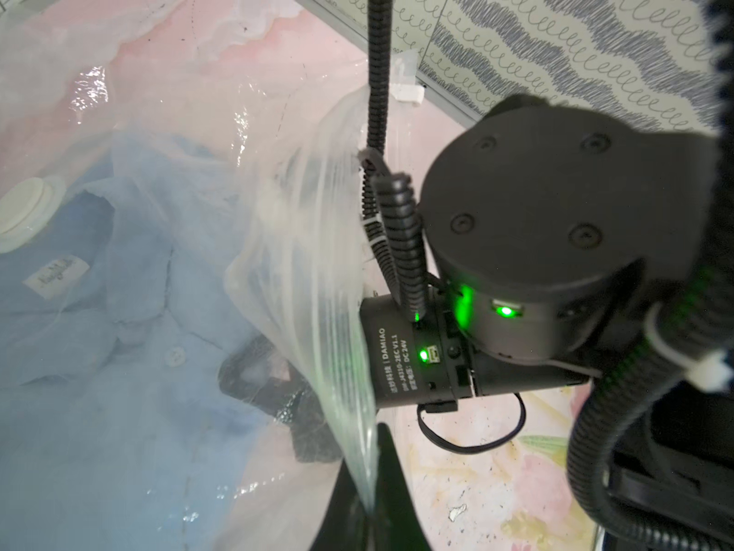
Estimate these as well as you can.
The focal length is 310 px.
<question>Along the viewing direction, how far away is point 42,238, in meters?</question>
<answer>0.243 m.</answer>
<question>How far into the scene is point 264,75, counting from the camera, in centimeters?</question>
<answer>33.6 cm.</answer>
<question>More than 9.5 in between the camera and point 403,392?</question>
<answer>No.</answer>
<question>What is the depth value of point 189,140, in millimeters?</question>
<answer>296 mm.</answer>
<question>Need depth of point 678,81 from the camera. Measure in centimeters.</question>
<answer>31.3 cm.</answer>
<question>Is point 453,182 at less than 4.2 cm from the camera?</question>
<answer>No.</answer>
